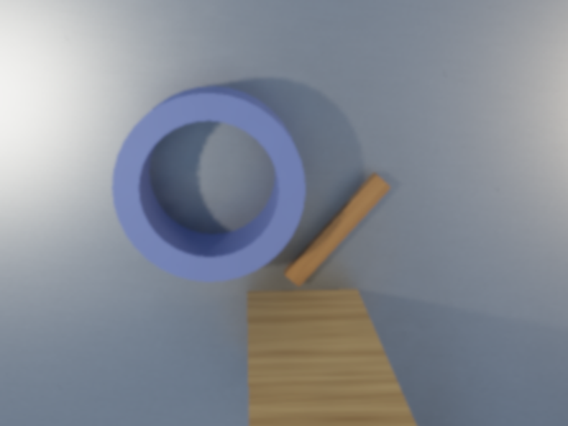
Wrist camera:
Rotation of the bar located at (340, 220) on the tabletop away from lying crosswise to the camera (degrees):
49
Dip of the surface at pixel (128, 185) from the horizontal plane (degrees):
0
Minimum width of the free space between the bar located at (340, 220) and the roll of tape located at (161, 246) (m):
0.021
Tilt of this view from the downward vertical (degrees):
14
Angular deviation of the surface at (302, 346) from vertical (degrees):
0
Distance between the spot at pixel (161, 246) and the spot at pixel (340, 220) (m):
0.111
